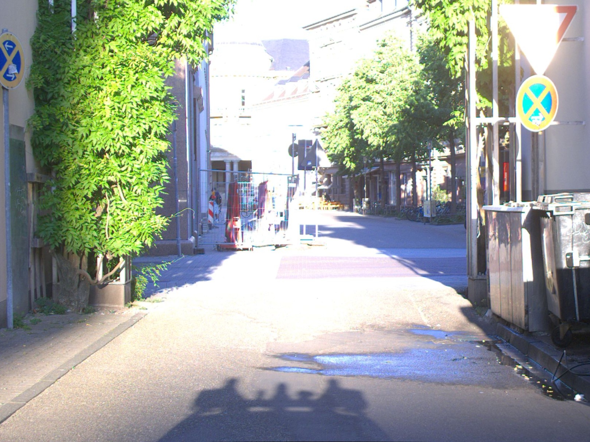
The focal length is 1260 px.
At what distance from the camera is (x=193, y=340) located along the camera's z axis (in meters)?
12.7

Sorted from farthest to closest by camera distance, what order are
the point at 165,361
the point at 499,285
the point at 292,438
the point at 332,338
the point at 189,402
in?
the point at 499,285 > the point at 332,338 > the point at 165,361 > the point at 189,402 > the point at 292,438

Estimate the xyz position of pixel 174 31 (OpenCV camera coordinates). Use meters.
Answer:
(-1.50, -2.35, 15.81)

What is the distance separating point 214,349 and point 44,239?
12.6 ft

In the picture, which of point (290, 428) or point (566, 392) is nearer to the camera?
point (290, 428)

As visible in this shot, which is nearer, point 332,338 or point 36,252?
point 332,338

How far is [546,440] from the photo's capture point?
25.9 ft

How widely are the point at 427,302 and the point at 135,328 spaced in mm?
4503

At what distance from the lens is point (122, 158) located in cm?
1536

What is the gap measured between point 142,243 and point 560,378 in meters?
6.33

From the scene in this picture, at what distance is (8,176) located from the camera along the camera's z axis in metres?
13.3

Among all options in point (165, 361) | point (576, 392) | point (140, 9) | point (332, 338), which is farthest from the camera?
point (140, 9)

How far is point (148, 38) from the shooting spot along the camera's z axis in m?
15.5

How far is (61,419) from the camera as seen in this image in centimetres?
828

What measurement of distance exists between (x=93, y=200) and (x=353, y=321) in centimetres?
347

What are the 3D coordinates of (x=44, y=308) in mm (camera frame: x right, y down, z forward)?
(-2924, 1021, 14816)

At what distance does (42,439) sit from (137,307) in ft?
26.9

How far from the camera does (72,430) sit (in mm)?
7828

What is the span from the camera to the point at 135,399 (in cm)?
911

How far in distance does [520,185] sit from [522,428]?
8783mm

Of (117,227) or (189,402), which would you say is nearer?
(189,402)

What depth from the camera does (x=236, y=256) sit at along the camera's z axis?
2928 centimetres

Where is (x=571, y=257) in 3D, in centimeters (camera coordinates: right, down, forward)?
(244, 32, 1109)
